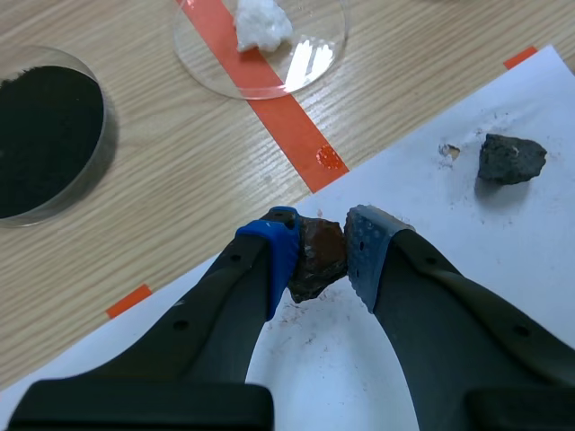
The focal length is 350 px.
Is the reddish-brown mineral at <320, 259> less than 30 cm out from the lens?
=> yes
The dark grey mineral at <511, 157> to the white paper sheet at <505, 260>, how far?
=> ~4.3 cm
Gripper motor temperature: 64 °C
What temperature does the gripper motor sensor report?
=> 64 °C
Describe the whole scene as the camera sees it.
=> A black gripper with blue on its fingertips holds a reddish-brown rock over a white sheet on a wooden table. A dark grey rock lies on the sheet to the right. Beyond the sheet are strips of orange-red tape, a clear dish with a white lump and a round dish of black material.
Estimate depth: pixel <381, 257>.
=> ~11.3 cm
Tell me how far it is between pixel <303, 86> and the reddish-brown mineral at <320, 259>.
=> ~8.8 cm
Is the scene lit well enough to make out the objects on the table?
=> Yes, the lighting is bright enough to see the objects clearly.
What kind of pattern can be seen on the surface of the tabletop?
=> The tabletop has a light wood-grain pattern of fine streaks.
